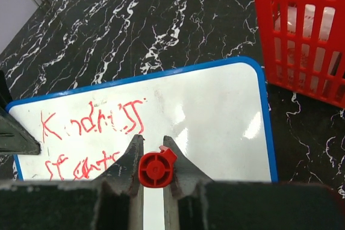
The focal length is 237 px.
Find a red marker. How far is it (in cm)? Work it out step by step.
Pixel: (157, 169)
Edges: (157, 152), (157, 188)
Size in the image = 188 - 152 = 36 px
Physical size ≈ 1.4 cm
Depth = focal length * physical size / size in the image = 237 * 1.4 / 36 = 9.2 cm
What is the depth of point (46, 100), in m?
0.271
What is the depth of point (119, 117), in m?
0.249
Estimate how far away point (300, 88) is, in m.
0.313
